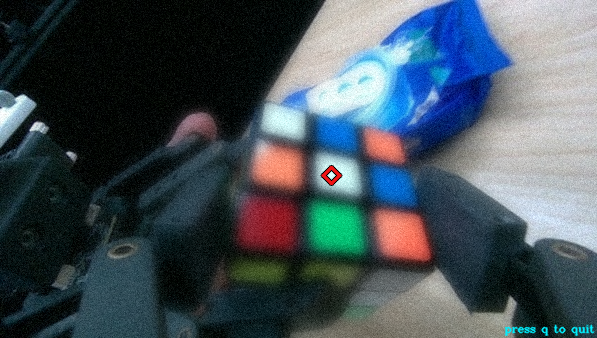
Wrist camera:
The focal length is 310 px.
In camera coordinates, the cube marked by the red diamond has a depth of 9.6 cm.
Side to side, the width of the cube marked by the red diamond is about 5.3 cm.
